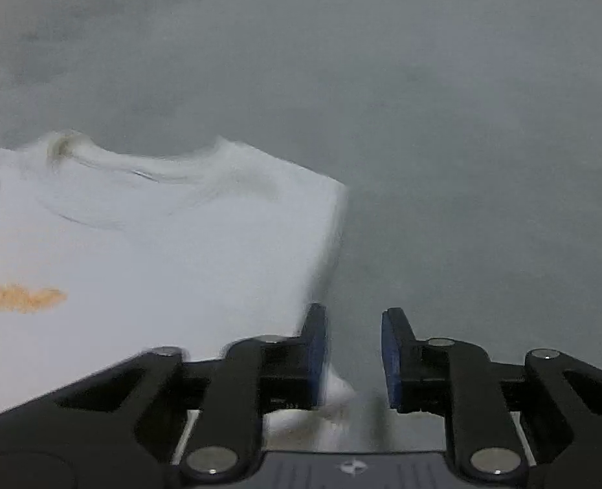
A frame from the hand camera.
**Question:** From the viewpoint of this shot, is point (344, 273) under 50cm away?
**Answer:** yep

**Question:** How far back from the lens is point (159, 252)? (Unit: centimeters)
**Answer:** 24.7cm

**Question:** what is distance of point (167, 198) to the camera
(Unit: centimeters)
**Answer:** 28.4cm

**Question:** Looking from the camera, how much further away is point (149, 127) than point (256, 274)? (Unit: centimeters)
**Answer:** 15.5cm

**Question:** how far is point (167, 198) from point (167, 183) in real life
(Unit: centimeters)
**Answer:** 1.7cm

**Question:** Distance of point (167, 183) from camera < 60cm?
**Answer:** yep

